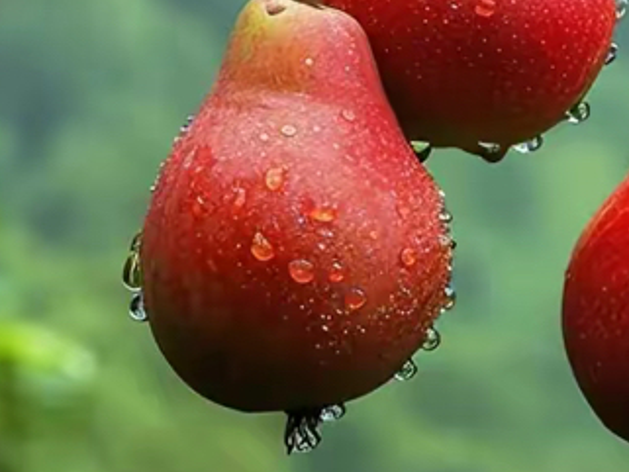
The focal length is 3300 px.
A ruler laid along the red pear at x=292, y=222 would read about 0.090 meters.
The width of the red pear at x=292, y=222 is 0.063 meters.
